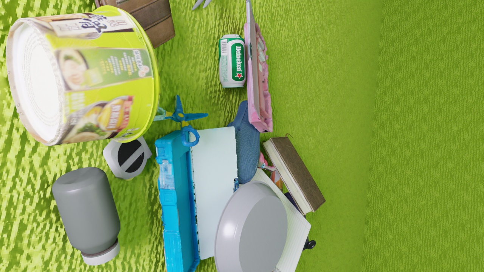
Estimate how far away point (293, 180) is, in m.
0.907
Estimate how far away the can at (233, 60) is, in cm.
68.7
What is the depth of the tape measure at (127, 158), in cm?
48.8
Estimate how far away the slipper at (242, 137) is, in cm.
72.9
